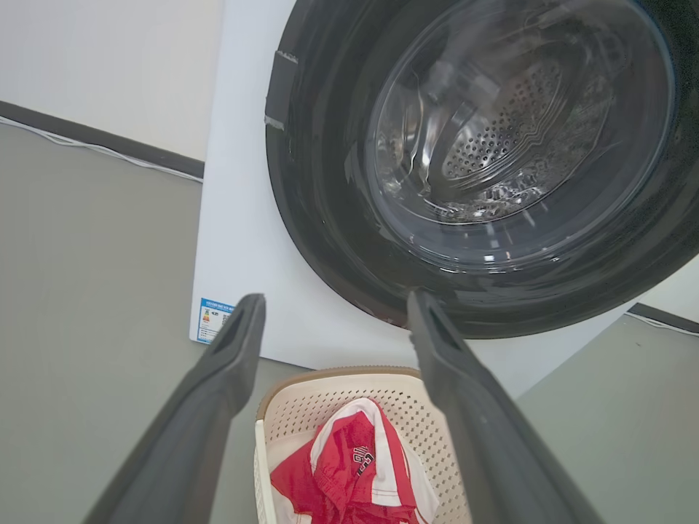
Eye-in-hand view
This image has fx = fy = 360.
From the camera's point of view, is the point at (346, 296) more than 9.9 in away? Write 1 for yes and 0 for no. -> 1
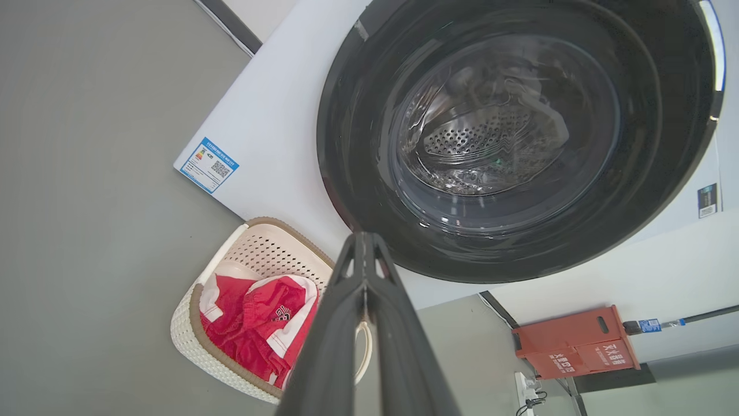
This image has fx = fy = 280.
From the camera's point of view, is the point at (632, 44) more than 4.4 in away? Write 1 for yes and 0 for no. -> 1
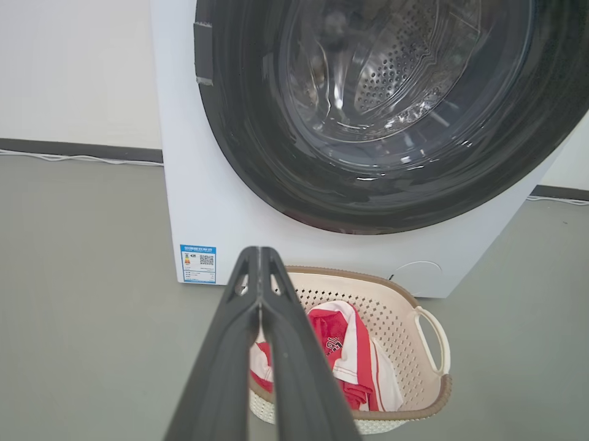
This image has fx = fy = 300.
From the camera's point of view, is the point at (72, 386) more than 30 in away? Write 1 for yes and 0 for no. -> 0
